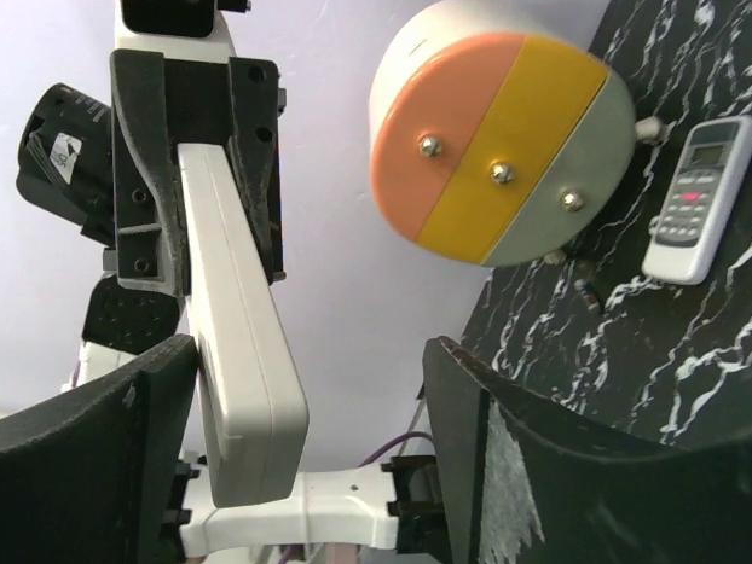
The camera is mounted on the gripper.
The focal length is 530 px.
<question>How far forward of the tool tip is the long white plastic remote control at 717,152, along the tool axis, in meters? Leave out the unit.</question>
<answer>0.252</answer>
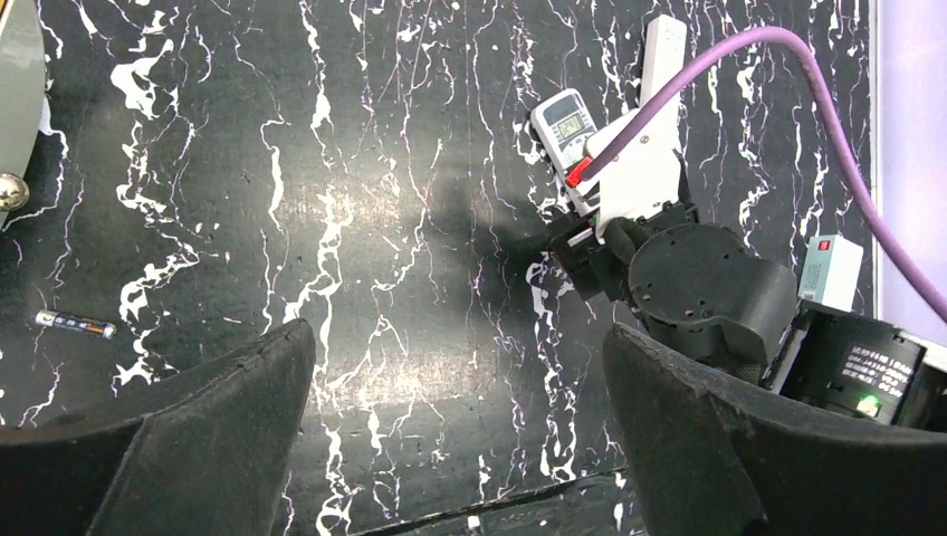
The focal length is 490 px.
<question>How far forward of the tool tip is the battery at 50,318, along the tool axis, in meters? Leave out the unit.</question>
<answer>0.093</answer>
